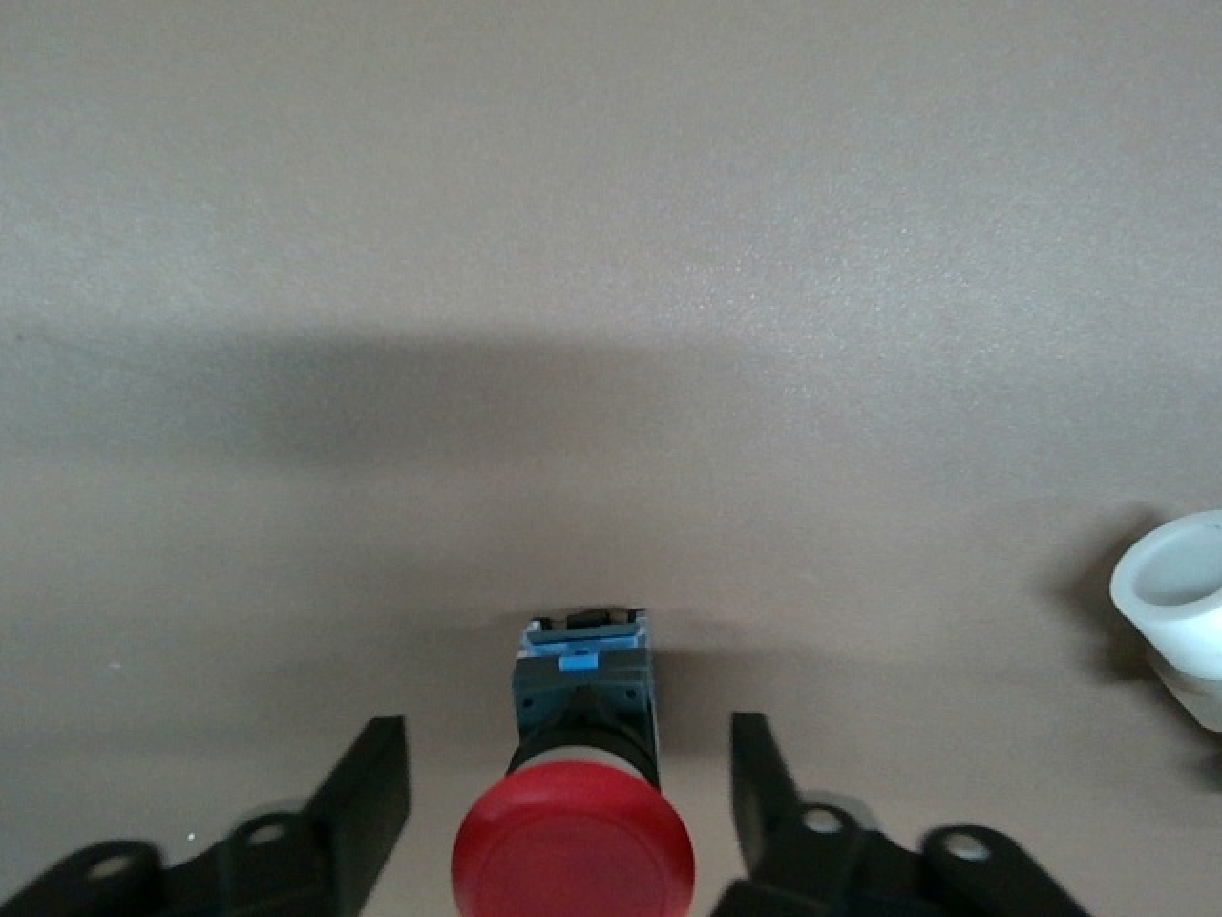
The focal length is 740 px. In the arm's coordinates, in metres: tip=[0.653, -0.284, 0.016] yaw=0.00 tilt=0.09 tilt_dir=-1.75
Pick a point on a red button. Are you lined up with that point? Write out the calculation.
Red button: at (577, 858)
Going straight down, the gripper lands at: (570, 746)
Error right in the picture ≈ 0.005 m
Error up in the picture ≈ 0.010 m (measured in the arm's xy plane; from this camera angle, the point appears below the landing spot)
Picture right, in the arm's axes = (cos(yaw), sin(yaw)) = (cos(0.00), sin(0.00)) = (1.000, 0.000)
Picture up, in the arm's axes = (-sin(yaw), cos(yaw)) = (0.000, 1.000)
Move = error right × picture right + error up × picture up = 0.005 × (1.000, 0.000) + 0.010 × (0.000, 1.000) = (0.005, 0.010) m
New position = tip + move = (0.653, -0.284) + (0.005, 0.010) = (0.658, -0.274) m
Distance to move = √(0.005² + 0.010²) = 0.011 m
Lined up (within 0.02 m)? 0.011 < 0.02, so yes
